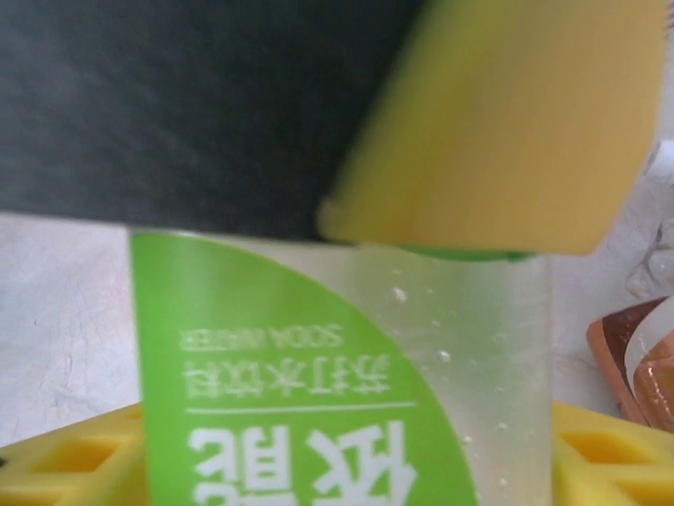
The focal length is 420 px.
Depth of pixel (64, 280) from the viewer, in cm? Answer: 37.0
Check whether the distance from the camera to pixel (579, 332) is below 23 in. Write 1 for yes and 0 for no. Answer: 1
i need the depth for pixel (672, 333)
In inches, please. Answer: 7.7
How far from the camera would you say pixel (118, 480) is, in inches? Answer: 2.4
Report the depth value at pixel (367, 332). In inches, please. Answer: 1.9
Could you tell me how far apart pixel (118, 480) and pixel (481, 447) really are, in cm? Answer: 5.2
